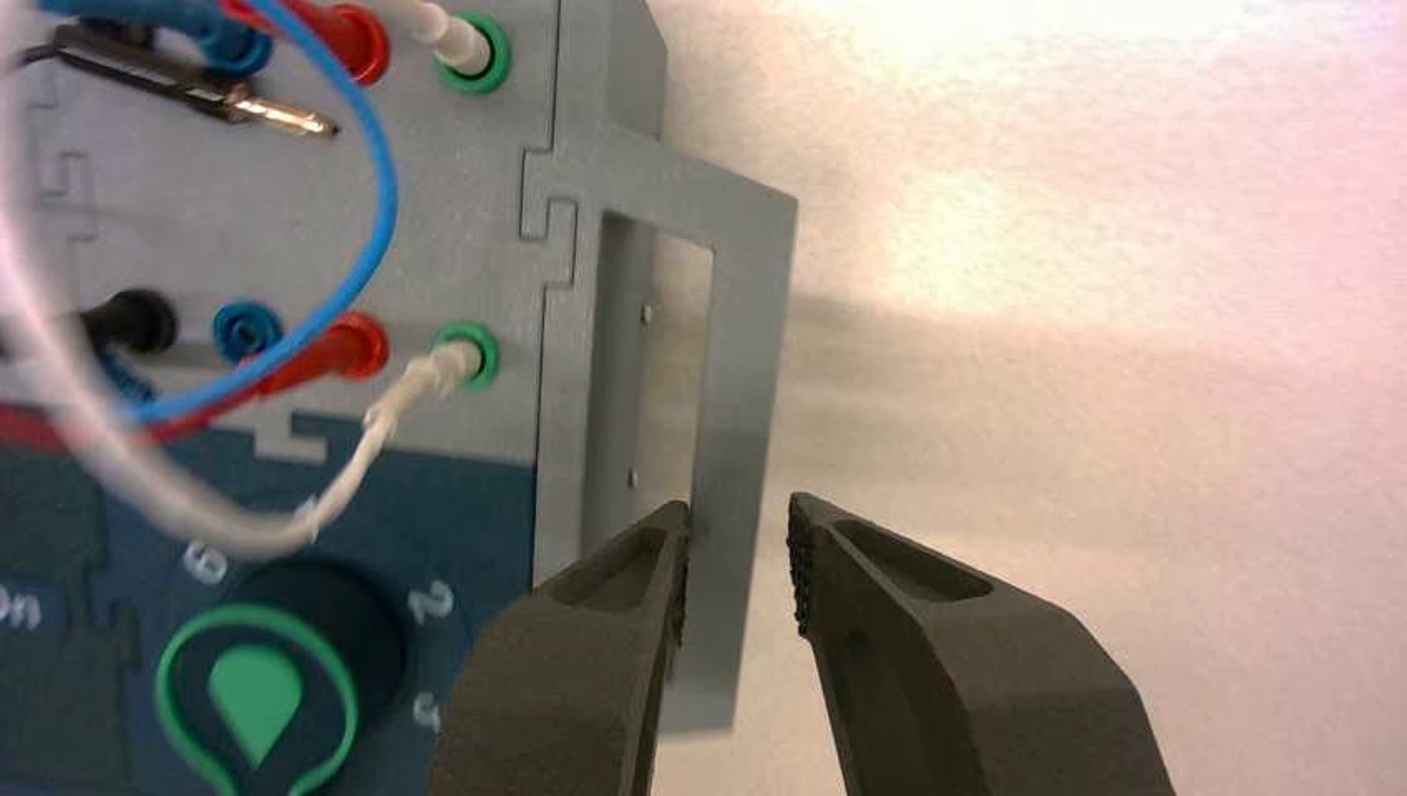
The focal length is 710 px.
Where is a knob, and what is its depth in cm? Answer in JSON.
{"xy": [281, 670], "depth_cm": 13.9}
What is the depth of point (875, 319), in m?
0.217
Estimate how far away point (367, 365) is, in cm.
14.1
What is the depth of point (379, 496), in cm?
15.1
